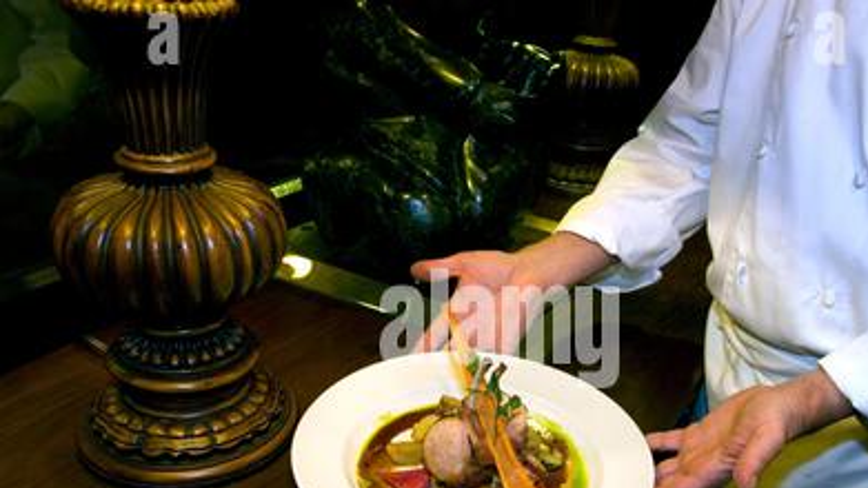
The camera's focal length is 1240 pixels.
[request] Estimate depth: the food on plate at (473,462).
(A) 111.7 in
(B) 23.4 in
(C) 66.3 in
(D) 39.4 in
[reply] (D)
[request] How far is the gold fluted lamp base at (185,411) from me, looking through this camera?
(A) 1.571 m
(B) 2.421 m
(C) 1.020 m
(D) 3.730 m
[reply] (C)
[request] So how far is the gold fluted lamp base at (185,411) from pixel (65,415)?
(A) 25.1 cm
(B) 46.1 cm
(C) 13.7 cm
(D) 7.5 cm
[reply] (C)
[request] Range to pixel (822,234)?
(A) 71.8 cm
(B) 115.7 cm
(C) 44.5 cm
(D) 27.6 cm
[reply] (B)
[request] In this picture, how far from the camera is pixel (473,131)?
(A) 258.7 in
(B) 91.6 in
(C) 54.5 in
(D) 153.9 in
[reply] (C)
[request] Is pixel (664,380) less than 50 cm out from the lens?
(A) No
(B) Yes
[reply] (A)
